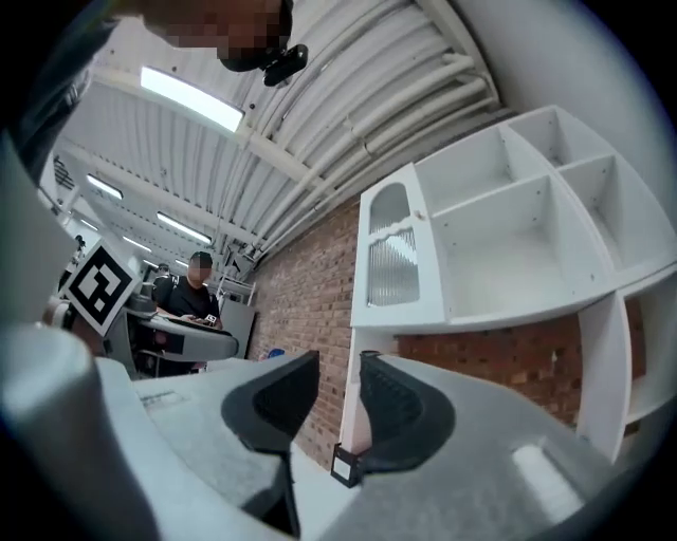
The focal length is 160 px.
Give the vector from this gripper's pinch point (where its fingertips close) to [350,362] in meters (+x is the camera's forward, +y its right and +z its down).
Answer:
(0.368, 0.041, 0.247)

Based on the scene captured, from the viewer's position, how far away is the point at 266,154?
4.341 feet

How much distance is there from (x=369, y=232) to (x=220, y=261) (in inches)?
196.79

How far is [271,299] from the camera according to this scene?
6.765ft

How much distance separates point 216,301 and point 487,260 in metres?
1.808

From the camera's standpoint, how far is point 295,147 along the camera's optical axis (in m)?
1.413

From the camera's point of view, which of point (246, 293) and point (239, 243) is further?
point (239, 243)

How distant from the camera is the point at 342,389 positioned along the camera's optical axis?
788 millimetres

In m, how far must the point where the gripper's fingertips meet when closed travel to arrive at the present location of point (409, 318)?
0.338

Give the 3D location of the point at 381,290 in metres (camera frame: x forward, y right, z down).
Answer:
(0.487, 0.128, 0.061)

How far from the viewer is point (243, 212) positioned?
2.370 metres

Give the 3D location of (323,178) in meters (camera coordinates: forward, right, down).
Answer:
(1.596, -0.187, -1.018)

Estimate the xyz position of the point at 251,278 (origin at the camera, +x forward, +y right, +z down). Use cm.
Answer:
(361.9, -219.1, 19.1)

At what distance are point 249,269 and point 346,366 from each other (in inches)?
136.70

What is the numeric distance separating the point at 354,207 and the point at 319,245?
0.514 m

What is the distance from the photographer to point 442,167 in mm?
547

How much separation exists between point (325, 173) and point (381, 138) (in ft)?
2.392

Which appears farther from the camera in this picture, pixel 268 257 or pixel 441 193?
pixel 268 257

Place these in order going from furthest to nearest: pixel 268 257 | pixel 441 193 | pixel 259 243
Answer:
1. pixel 268 257
2. pixel 259 243
3. pixel 441 193

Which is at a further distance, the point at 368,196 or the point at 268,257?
the point at 268,257

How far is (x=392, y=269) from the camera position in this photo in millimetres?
482

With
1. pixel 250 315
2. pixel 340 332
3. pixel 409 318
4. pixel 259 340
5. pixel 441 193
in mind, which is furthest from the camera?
pixel 250 315

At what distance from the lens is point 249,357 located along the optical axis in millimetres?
1999

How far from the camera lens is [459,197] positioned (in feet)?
2.009

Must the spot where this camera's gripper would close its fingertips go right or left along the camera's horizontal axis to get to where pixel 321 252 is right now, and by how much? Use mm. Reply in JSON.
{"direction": "left", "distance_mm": 180}

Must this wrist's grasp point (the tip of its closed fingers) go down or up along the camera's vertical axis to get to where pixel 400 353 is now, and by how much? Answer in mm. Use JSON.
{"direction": "down", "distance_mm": 323}

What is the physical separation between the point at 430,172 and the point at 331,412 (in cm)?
136.6
